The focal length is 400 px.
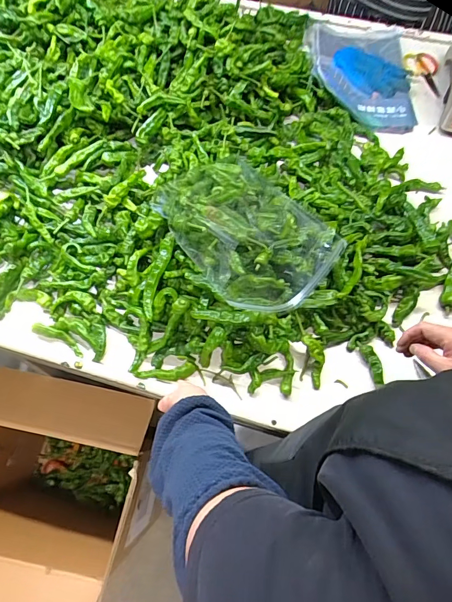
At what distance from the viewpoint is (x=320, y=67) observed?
106.1cm

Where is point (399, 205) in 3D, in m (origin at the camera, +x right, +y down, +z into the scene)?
(0.376, -0.208, 0.861)

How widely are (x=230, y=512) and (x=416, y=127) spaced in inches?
41.57

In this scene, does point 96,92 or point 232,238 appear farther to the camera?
point 96,92

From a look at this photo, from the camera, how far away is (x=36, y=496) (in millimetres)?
1269

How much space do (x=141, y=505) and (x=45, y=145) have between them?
2.895ft

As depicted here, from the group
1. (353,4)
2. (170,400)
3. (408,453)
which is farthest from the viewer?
(353,4)

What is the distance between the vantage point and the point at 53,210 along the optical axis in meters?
0.872

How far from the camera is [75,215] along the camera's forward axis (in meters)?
0.846

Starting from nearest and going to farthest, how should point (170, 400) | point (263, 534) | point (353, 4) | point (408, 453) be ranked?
1. point (408, 453)
2. point (263, 534)
3. point (170, 400)
4. point (353, 4)

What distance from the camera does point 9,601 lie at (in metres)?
0.753

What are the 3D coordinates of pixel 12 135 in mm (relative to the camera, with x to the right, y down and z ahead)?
(-482, -375, 896)

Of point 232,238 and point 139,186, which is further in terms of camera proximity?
point 139,186

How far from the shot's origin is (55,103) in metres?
0.884

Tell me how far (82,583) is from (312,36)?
1.465 meters

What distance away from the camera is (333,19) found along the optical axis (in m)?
1.204

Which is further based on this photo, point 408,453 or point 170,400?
point 170,400

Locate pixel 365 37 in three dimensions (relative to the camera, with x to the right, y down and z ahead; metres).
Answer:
(0.433, -0.820, 1.234)

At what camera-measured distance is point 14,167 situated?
915 millimetres

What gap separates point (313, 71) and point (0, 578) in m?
1.338

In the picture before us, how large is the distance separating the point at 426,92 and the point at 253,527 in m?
1.184

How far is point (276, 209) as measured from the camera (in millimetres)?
741

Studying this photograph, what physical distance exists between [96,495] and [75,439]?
508 millimetres
